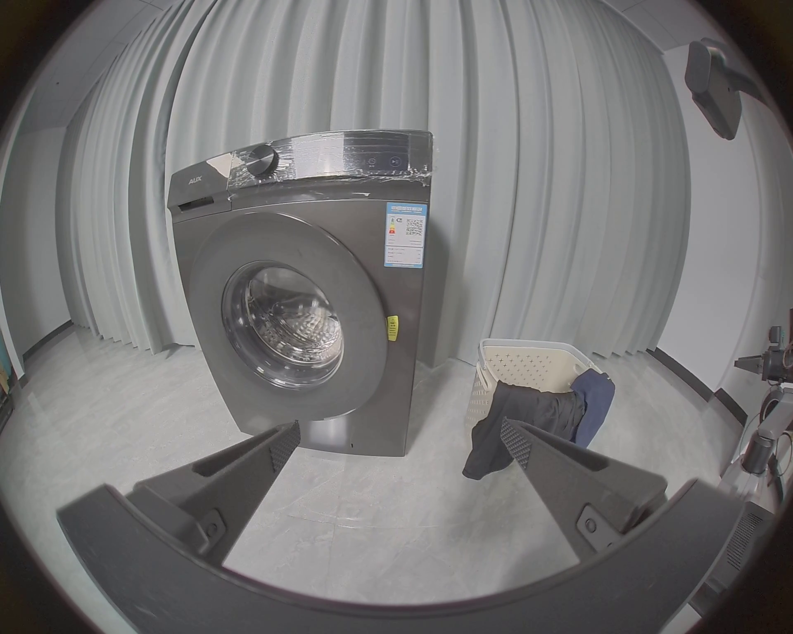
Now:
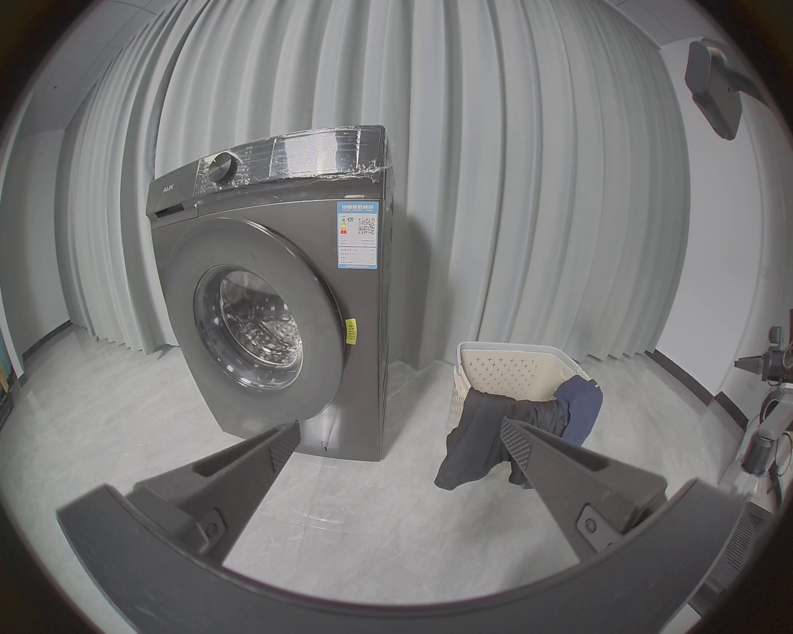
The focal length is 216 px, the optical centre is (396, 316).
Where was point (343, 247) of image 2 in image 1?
[390, 247]
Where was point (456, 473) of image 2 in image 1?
[484, 463]
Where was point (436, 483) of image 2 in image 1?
[464, 473]
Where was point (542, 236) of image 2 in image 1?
[552, 238]
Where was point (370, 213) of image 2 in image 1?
[419, 215]
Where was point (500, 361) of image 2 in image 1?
[517, 357]
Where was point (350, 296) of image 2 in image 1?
[394, 293]
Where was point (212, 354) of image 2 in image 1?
[240, 354]
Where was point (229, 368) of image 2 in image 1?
[259, 369]
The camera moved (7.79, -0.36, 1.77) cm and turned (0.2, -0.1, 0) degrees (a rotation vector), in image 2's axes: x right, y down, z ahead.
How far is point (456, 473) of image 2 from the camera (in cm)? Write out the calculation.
Same point in image 1: (484, 463)
Lens distortion: too large to triangulate
Depth ~ 42.1 cm
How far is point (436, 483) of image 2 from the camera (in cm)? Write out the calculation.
Same point in image 1: (464, 473)
Lens distortion: too large to triangulate
Depth ~ 43.8 cm
